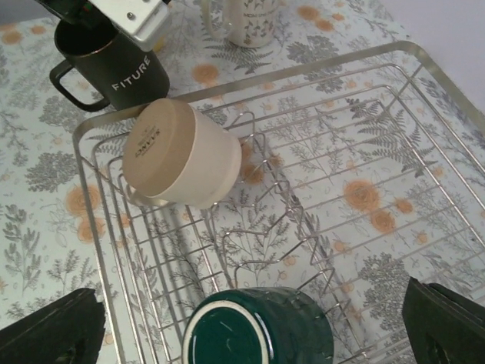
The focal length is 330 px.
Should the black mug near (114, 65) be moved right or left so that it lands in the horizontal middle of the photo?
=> right
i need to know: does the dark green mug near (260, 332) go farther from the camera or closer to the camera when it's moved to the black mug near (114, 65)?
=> farther
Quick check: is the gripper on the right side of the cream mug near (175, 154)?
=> yes
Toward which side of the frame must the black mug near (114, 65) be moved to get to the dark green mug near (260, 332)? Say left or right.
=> right
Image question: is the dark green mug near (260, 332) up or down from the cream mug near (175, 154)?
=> down
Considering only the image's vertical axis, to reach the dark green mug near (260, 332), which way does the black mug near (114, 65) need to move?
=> down
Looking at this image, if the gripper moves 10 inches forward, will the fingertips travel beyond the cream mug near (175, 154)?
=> yes
